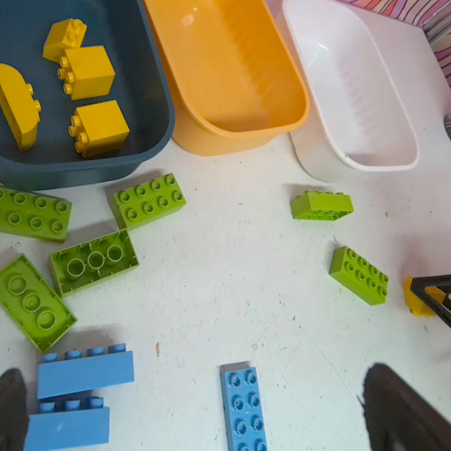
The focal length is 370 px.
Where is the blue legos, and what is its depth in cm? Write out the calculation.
Position in the image: (83, 372)
Edge pixels: (37, 378), (133, 362)
Span in the image = √((133 - 37)² + (378 - 362)²) = 97 px
Actual span ≈ 6.3 cm
Distance = focal length · actual span / span in the image = 370 · 6.3 / 97 = 24.0 cm
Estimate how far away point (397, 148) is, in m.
0.48
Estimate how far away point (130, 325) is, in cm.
30.3
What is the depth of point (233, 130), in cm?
42.8
